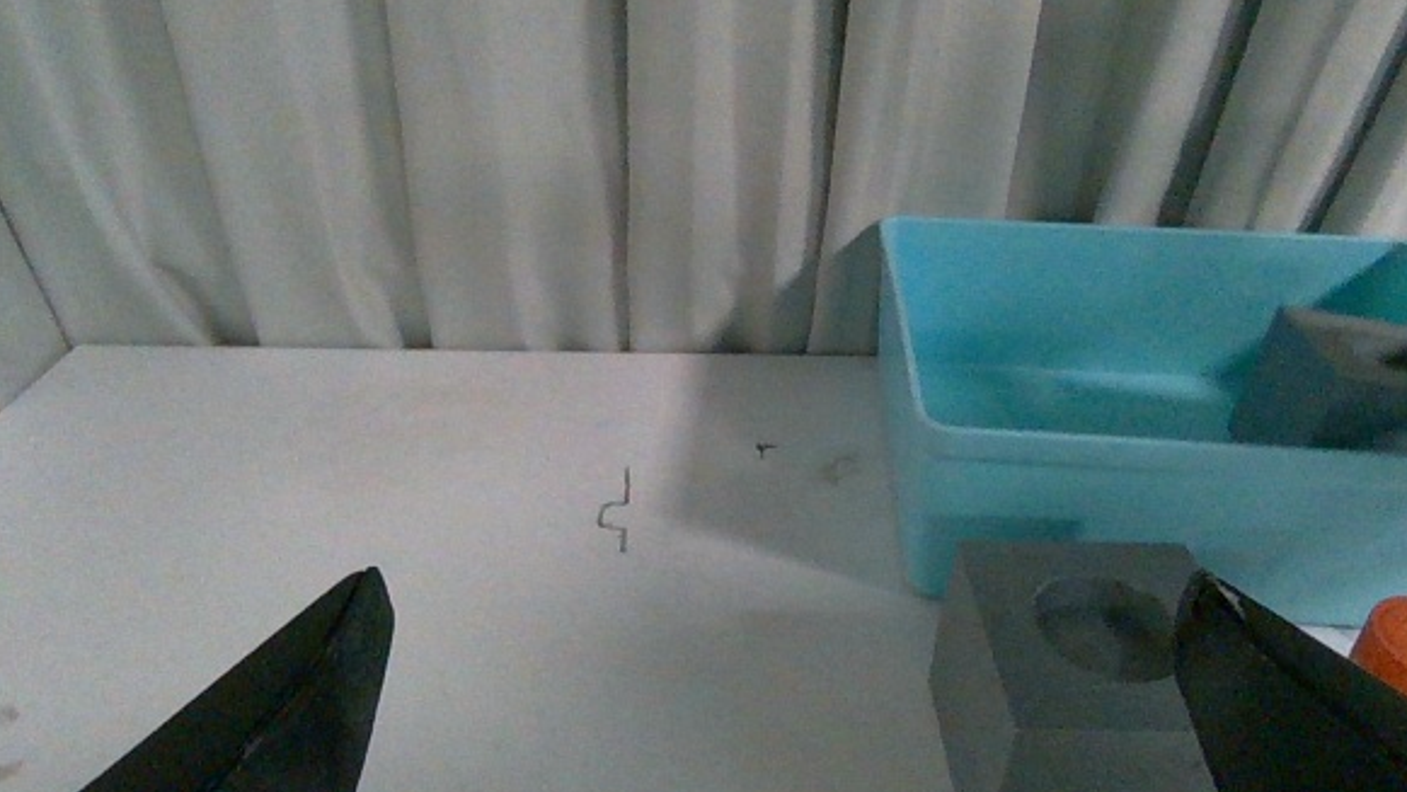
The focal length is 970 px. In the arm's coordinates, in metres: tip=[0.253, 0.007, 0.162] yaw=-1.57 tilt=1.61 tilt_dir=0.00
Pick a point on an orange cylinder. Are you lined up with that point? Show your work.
Orange cylinder: at (1405, 640)
Spot straight below the gripper: below the image
Offset right in the image ~ 0.248 m
Offset up in the image ~ 0.169 m
Image right, in the arm's axes = (cos(yaw), sin(yaw)) = (cos(-1.57), sin(-1.57)) = (0.001, -1.000)
Image up, in the arm's axes = (-sin(yaw), cos(yaw)) = (1.000, 0.001)
Move = offset right * image right + offset up * image up = 0.248 * (0.001, -1.000) + 0.169 * (1.000, 0.001) = (0.169, -0.248) m
Target = tip + move = (0.253, 0.007) + (0.169, -0.248) = (0.422, -0.241) m
Distance to move = sqrt(0.169**2 + (-0.248)**2) = 0.300 m
Lined up (within 0.02 m)? 0.300 >= 0.02, so no
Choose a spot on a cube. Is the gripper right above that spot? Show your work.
Cube: at (1081, 781)
Spot straight below the gripper: below the image
Offset right in the image ~ 0.129 m
Offset up in the image ~ 0.135 m
Image right, in the arm's axes = (cos(yaw), sin(yaw)) = (cos(-1.57), sin(-1.57)) = (0.001, -1.000)
Image up, in the arm's axes = (-sin(yaw), cos(yaw)) = (1.000, 0.001)
Move = offset right * image right + offset up * image up = 0.129 * (0.001, -1.000) + 0.135 * (1.000, 0.001) = (0.135, -0.129) m
Target = tip + move = (0.253, 0.007) + (0.135, -0.129) = (0.388, -0.122) m
Distance to move = sqrt(0.135**2 + (-0.129)**2) = 0.187 m
Lined up (within 0.02 m)? 0.187 >= 0.02, so no
